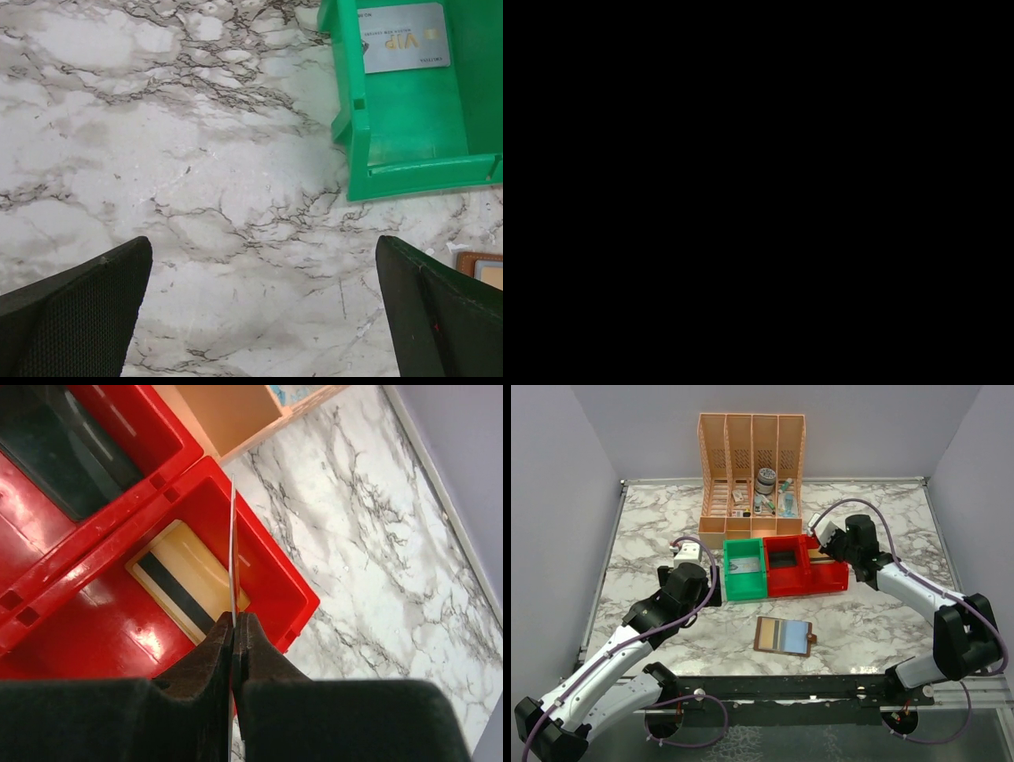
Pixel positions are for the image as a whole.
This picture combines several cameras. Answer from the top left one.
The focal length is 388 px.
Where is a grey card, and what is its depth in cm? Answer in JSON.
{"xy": [402, 37], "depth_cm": 31.1}
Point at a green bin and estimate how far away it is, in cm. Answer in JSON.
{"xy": [436, 169], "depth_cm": 26.5}
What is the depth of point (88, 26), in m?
0.310
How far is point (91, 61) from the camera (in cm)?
30.8
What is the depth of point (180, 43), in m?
0.312
